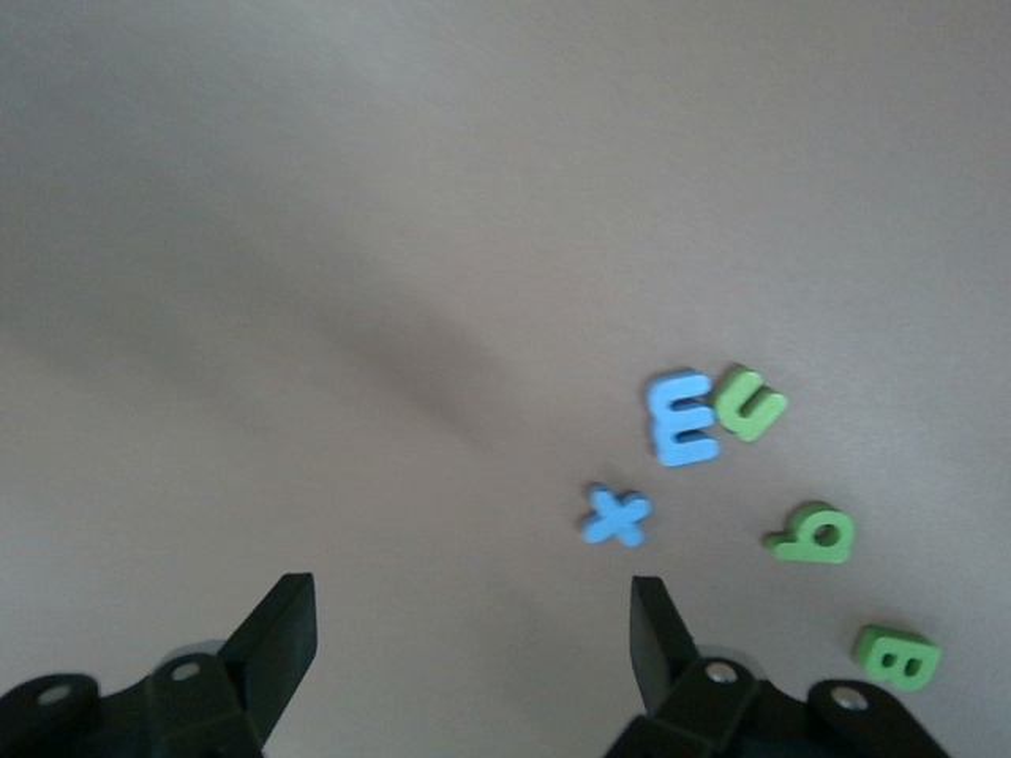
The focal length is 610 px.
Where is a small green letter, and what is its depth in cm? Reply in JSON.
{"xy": [819, 537], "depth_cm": 26.4}
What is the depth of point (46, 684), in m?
0.100
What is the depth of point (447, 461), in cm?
25.8
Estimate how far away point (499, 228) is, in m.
0.236
